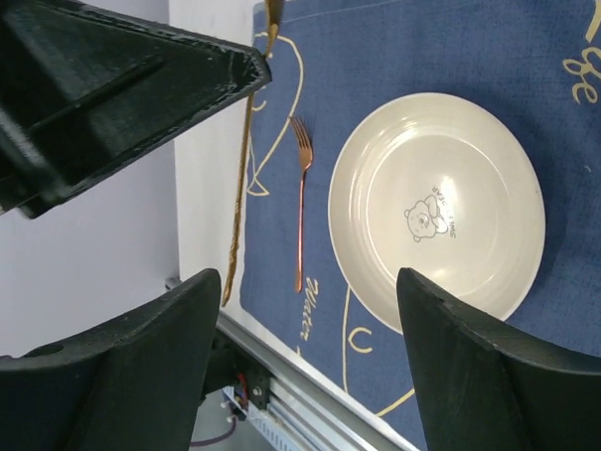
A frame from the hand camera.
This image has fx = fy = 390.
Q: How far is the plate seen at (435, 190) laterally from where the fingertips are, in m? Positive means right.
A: 0.102
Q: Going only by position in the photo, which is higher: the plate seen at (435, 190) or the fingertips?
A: the plate seen at (435, 190)
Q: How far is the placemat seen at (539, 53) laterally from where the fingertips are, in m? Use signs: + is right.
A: 0.148
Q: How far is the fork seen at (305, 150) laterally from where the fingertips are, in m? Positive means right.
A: -0.009
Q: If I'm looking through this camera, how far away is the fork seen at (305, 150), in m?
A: 0.443
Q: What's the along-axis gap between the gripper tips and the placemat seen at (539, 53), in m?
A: 0.163
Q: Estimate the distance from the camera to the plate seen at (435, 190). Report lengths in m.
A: 0.321
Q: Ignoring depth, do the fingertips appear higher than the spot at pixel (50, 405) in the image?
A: yes
